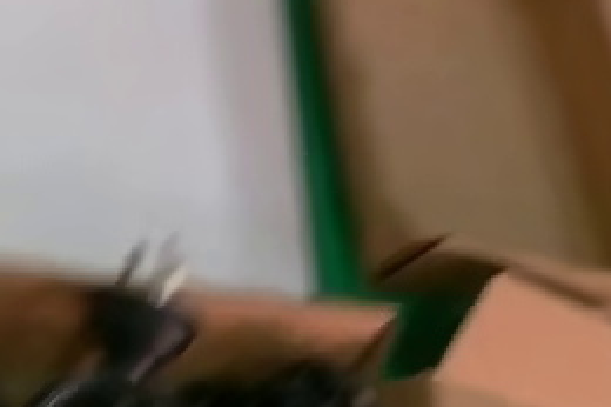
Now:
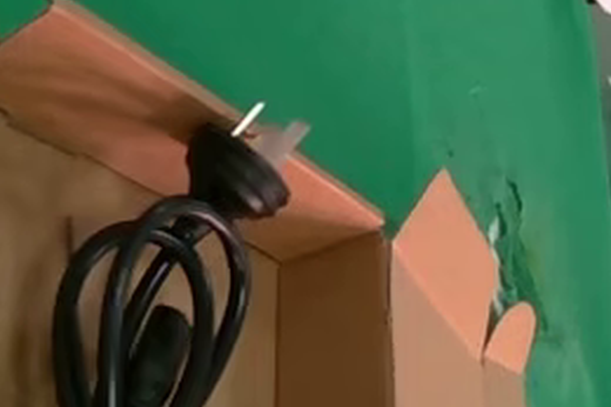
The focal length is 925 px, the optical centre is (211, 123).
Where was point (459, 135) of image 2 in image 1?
out of view
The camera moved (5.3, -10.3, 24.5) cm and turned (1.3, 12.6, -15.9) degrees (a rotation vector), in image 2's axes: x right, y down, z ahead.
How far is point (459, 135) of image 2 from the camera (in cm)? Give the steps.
Same point in image 1: out of view, so can't triangulate
Depth: about 56.6 cm
